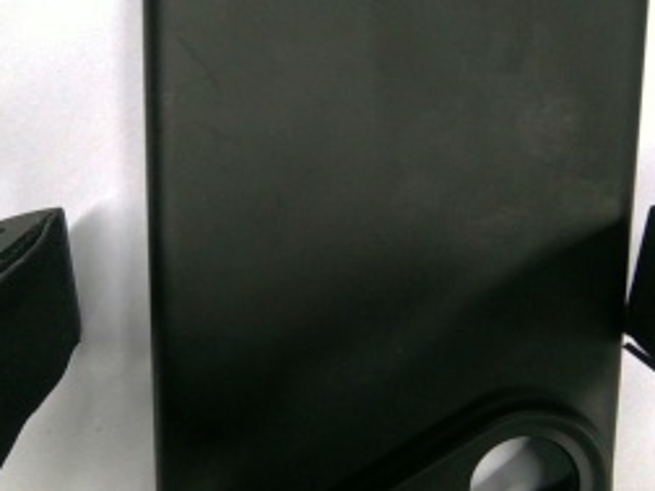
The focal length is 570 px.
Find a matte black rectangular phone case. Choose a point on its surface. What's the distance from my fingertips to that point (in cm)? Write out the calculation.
Where the fingertips would meet: pixel (365, 266), depth ≈ 11.4 cm
Matte black rectangular phone case: pixel (396, 66), depth ≈ 7.6 cm
Forward = object depth - fingertip depth = 7.6 - 11.4 = -3.8 cm
Right of the fingertips ≈ 0.1 cm
Down from the fingertips ≈ -2.9 cm
Total distance = √(forward² + right² + down²) = √((-3.8)² + 0.1² + (-2.9)²) = 4.8 cm
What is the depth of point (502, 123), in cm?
7.8
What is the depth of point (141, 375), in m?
0.098
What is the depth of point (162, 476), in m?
0.089
